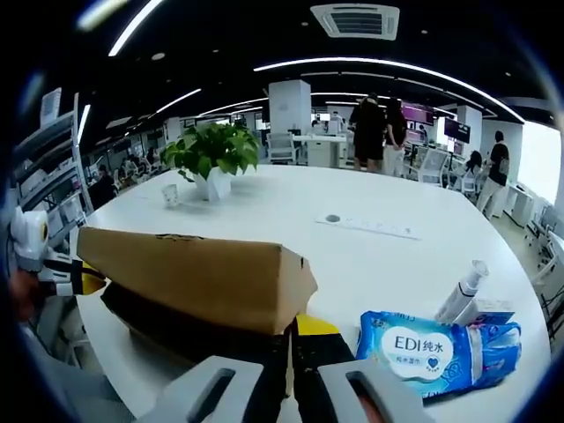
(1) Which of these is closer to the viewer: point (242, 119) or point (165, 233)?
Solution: Point (165, 233)
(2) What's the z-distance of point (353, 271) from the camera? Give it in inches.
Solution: 12.9 in
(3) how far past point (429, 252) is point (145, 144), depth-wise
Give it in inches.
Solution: 147.4 in
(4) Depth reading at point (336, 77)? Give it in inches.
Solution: 157.5 in
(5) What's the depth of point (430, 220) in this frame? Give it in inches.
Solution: 18.6 in
